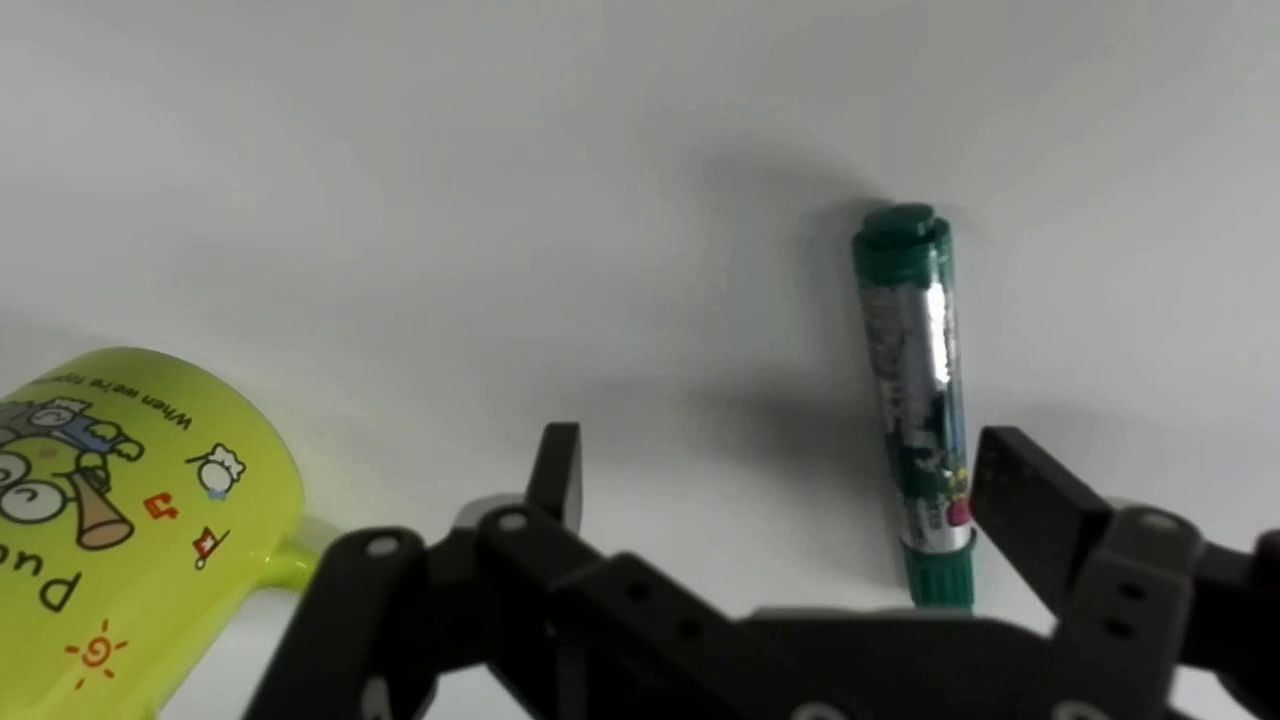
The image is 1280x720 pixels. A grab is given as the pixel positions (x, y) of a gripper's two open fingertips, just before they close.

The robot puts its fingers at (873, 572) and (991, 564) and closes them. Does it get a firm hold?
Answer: No

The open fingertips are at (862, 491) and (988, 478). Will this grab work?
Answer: Yes

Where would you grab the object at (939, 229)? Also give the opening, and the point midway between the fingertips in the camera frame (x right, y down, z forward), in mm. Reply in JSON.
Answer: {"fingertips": [[835, 434], [1009, 406]], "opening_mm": 42, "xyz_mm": [69, 14, 183]}

